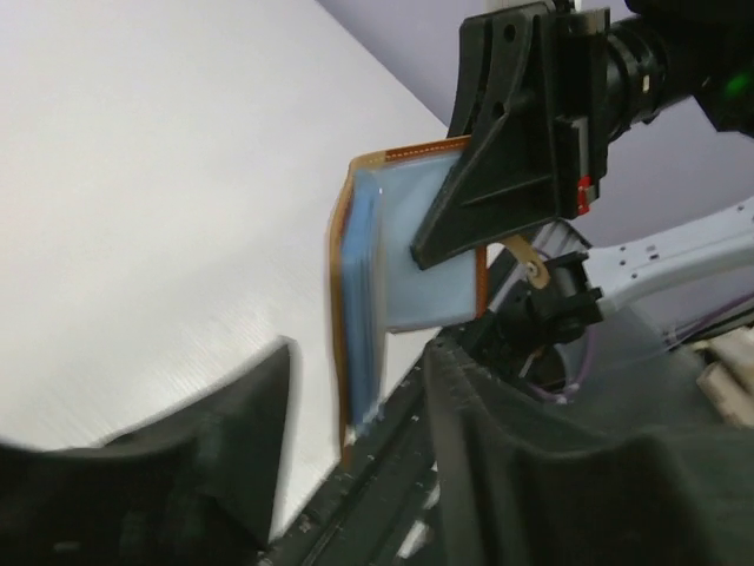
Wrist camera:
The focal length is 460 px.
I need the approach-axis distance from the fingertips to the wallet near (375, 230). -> 49 millimetres
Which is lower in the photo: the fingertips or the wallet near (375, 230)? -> the fingertips
